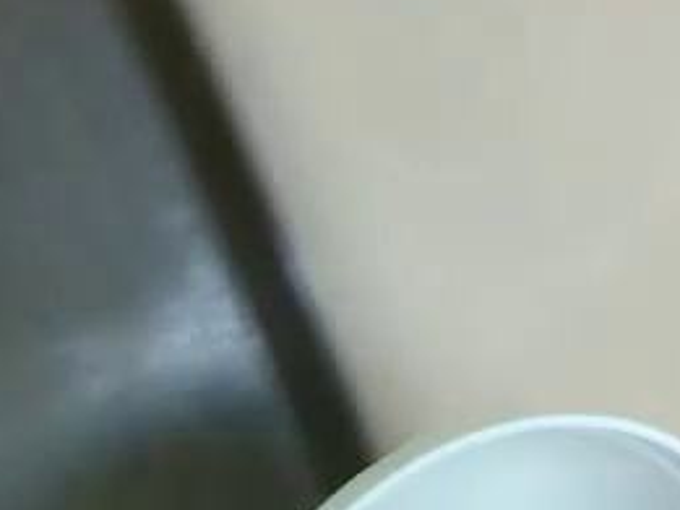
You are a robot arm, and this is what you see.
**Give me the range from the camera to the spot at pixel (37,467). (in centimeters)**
Looks like 27.3 centimeters.

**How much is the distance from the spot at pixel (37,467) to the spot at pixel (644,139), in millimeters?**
My estimate is 267 millimeters.

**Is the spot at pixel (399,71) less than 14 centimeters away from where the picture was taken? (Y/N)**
N

